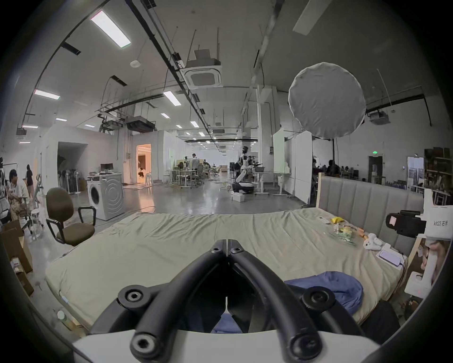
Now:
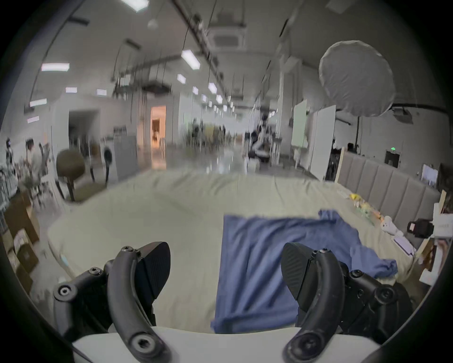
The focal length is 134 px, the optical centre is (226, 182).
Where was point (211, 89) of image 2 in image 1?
[194, 124]
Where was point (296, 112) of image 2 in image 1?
[275, 140]
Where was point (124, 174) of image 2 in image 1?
[111, 216]
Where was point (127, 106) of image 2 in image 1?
[113, 143]
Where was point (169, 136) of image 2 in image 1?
[155, 172]
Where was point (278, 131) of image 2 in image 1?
[261, 160]
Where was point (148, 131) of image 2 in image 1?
[135, 167]
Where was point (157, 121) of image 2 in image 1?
[143, 156]
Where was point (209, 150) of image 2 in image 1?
[194, 184]
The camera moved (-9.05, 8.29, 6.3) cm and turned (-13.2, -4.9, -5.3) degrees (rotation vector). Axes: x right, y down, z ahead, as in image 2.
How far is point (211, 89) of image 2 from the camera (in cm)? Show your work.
Same point in image 1: (194, 124)
Lens distortion: too large to triangulate
Depth by eye ≈ 630.9 cm
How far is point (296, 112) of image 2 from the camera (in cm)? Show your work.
Same point in image 1: (275, 140)
Lens distortion: too large to triangulate
Depth by eye ≈ 388.9 cm
